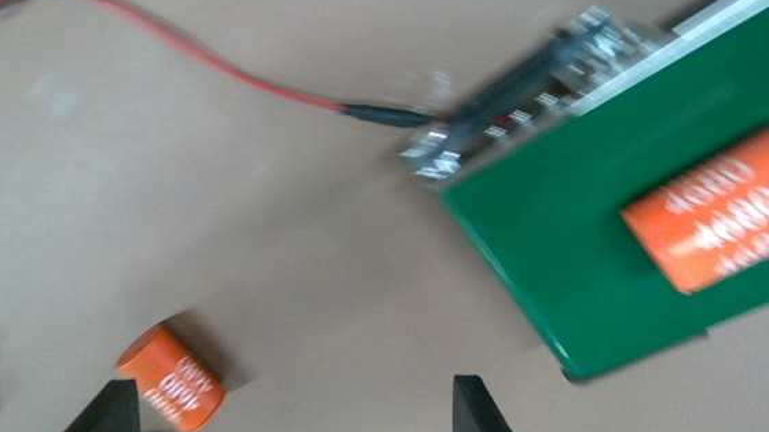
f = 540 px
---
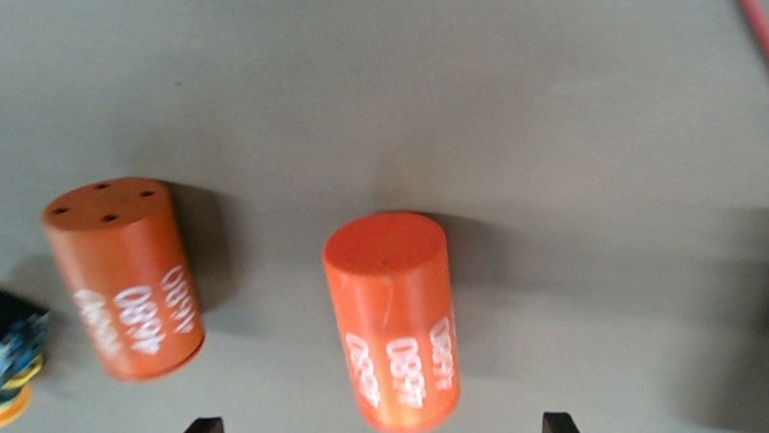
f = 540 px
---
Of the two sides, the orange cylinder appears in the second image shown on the left.
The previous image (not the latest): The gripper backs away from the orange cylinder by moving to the right.
